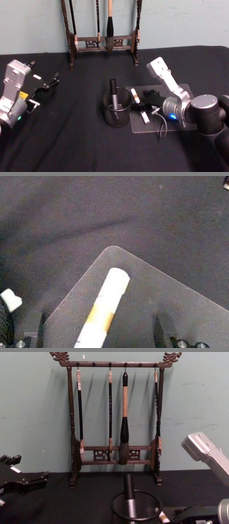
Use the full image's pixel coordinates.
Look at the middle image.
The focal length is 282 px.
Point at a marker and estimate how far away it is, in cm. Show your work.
Position in the image: (99, 321)
Opposite edges: (84, 323), (106, 333)
Apparent size = √((106 - 84)² + (333 - 323)²) = 24 px
True size ≈ 1.5 cm
Depth = focal length × true size / apparent size = 282 × 1.5 / 24 = 17.6 cm
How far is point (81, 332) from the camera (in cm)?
17.4
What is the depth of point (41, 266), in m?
0.208
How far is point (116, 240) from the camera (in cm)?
22.1
